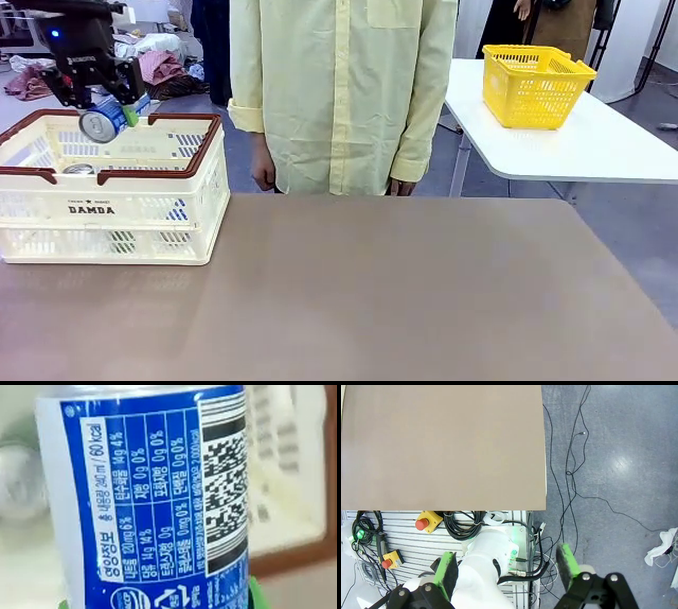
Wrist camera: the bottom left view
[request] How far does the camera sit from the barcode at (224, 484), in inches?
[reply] about 4.1 in
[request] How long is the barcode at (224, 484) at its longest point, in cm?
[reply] about 4.0 cm
